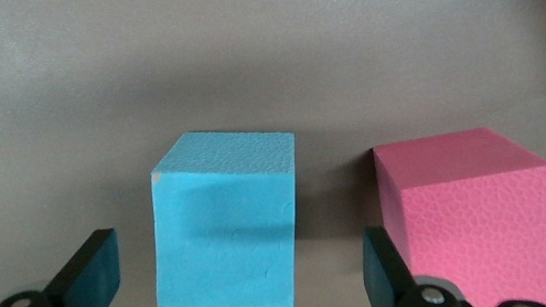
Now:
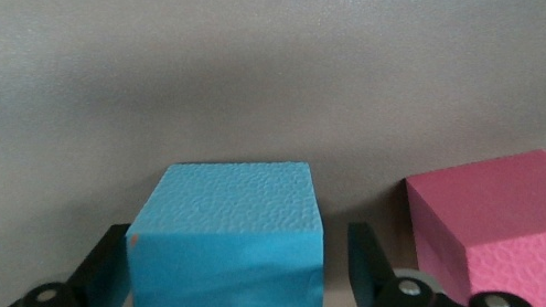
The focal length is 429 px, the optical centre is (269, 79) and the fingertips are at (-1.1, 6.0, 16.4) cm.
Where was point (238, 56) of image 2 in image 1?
[239, 47]
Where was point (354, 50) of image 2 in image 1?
[332, 43]
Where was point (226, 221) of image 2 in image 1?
[225, 167]
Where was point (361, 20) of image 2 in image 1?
[337, 19]
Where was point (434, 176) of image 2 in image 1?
[395, 146]
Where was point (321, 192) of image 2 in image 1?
[304, 157]
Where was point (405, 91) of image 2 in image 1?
[373, 77]
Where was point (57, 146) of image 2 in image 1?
[96, 116]
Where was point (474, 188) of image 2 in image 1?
[422, 153]
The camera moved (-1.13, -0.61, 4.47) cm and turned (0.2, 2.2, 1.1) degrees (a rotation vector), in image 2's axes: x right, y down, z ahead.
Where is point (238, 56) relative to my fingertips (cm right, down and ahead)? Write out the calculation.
Same point in image 1: (239, 47)
Lens distortion: small
With the camera's turn undone = (239, 47) rotated by (-0.2, -2.2, -1.1) degrees = (222, 49)
Shift in x = 222 - 238 = -16 px
Pixels from centre = 222 - 269 = -47 px
Depth = (focal length · move right - pixels from centre · move ahead) / shift = (429 · (-1.13) - (-47) · 4.47) / (-16) = (-484.77 - (-210.09)) / (-16) = -274.68 / (-16) = 17.2 cm
Right of the camera = (x - centre x) · depth / focal length = (238 - 269) · 17.2 / 429 = -1.2 cm
Down from the camera = (y - centre y) · depth / focal length = (56 - 79) · 17.2 / 429 = -0.9 cm
Offset = (right, down, depth) - fingertips = (-1.2, -0.9, 17.2) - (-1.1, 6.0, 16.4) = (-0.1, -6.9, 0.8) cm
Between the fingers? no
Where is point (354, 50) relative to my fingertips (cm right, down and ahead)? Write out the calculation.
Same point in image 1: (332, 43)
Lens distortion: small
With the camera's turn undone = (332, 43) rotated by (-0.2, -2.2, -1.1) degrees = (315, 44)
Shift in x = 315 - 354 = -39 px
Pixels from centre = 315 - 269 = 46 px
Depth = (focal length · move right - pixels from centre · move ahead) / shift = (429 · (-1.13) - 46 · 4.47) / (-39) = (-484.77 - 205.62) / (-39) = -690.39 / (-39) = 17.7 cm
Right of the camera = (x - centre x) · depth / focal length = (354 - 269) · 17.7 / 429 = 3.5 cm
Down from the camera = (y - centre y) · depth / focal length = (50 - 79) · 17.7 / 429 = -1.2 cm
Offset = (right, down, depth) - fingertips = (3.5, -1.2, 17.7) - (-1.1, 6.0, 16.4) = (4.6, -7.2, 1.3) cm
Between the fingers? no
